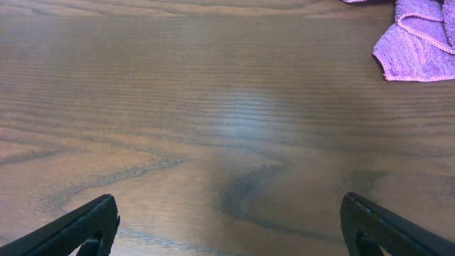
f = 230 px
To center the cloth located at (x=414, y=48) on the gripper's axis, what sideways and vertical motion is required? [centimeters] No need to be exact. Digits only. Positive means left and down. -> -18, -5
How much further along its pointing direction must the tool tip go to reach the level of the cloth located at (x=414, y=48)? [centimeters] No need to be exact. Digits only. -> 16
